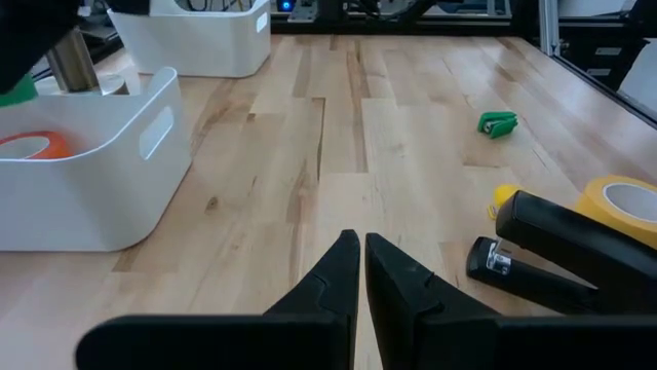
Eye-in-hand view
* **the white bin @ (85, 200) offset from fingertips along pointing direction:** 8 cm
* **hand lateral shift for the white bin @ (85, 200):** 15 cm to the left
